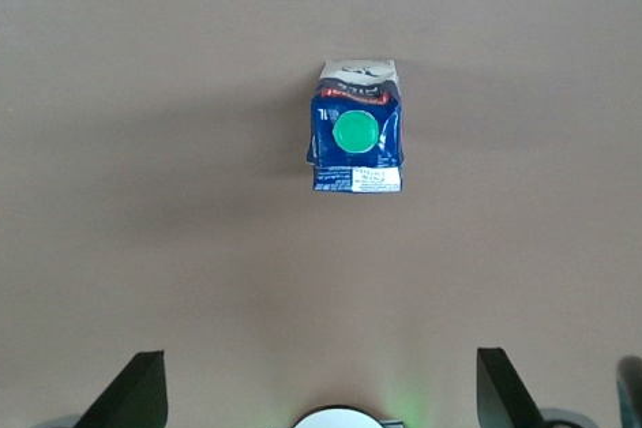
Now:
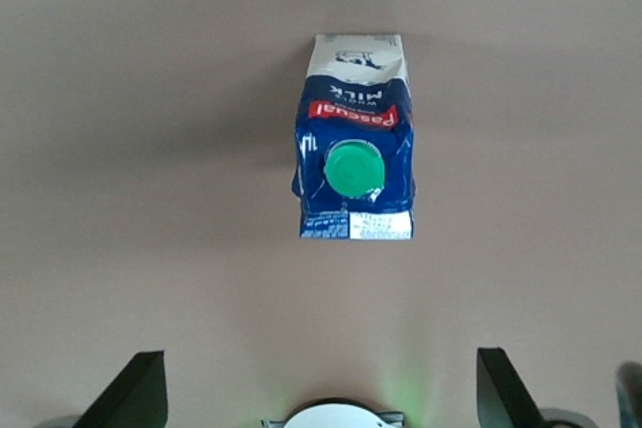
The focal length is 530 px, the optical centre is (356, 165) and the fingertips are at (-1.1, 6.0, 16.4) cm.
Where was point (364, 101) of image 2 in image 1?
[364, 93]
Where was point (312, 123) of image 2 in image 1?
[324, 100]
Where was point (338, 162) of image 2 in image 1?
[343, 125]
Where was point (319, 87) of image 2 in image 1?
[329, 84]
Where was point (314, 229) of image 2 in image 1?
[324, 183]
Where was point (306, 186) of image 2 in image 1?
[318, 148]
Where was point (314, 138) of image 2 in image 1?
[325, 110]
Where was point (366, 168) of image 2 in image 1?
[364, 129]
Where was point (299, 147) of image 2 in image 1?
[313, 119]
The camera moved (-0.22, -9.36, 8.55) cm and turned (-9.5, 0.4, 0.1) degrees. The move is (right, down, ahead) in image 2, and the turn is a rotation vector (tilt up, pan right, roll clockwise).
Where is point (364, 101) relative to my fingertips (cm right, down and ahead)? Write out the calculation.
Match in image 1: (364, 93)
Lens distortion: small
With the camera's turn undone = (364, 93) rotated by (9.5, -0.4, -0.1) degrees = (360, 1)
Disparity in y = 1 - 101 = -100 px
Pixels from centre = 1 - 165 = -164 px
Depth = (focal length * move down - pixels from centre * move ahead) / disparity = (530 * (-9.36) - (-164) * 8.55) / (-100) = (-4960.8 - (-1402.2)) / (-100) = -3558.6 / (-100) = 35.6 cm
Right of the camera = (x - centre x) * depth / focal length = (364 - 356) * 35.6 / 530 = 0.5 cm
Down from the camera = (y - centre y) * depth / focal length = (101 - 165) * 35.6 / 530 = -4.3 cm
Offset = (right, down, depth) - fingertips = (0.5, -4.3, 35.6) - (-1.1, 6.0, 16.4) = (1.6, -10.3, 19.2) cm
Between the fingers? no
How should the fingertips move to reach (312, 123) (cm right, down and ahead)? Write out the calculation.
Match in image 1: (324, 100)
Lens distortion: small
With the camera's turn undone = (324, 100) rotated by (9.5, -0.4, -0.1) degrees = (319, 8)
Disparity in y = 8 - 123 = -115 px
Pixels from centre = 8 - 165 = -157 px
Depth = (focal length * move down - pixels from centre * move ahead) / disparity = (530 * (-9.36) - (-157) * 8.55) / (-115) = (-4960.8 - (-1342.35)) / (-115) = -3618.45 / (-115) = 31.5 cm
Right of the camera = (x - centre x) * depth / focal length = (312 - 356) * 31.5 / 530 = -2.6 cm
Down from the camera = (y - centre y) * depth / focal length = (123 - 165) * 31.5 / 530 = -2.5 cm
Offset = (right, down, depth) - fingertips = (-2.6, -2.5, 31.5) - (-1.1, 6.0, 16.4) = (-1.5, -8.5, 15.1) cm
Between the fingers? no
